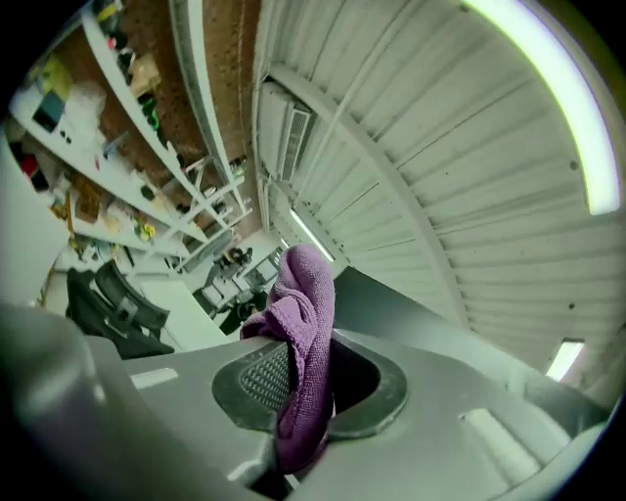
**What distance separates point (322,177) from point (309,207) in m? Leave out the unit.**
0.91

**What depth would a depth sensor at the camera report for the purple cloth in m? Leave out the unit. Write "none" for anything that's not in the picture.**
0.09

